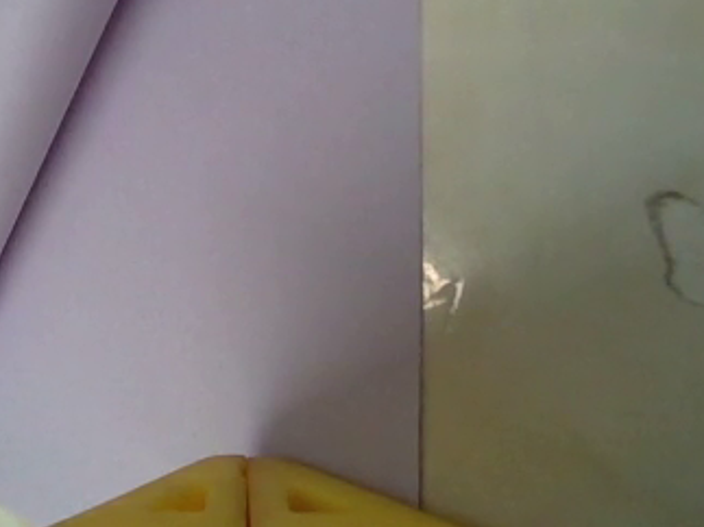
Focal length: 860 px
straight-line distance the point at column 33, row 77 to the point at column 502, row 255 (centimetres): 5.1
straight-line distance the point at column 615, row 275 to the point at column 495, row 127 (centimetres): 1.4
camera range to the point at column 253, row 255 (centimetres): 8.6
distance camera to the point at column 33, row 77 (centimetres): 8.5
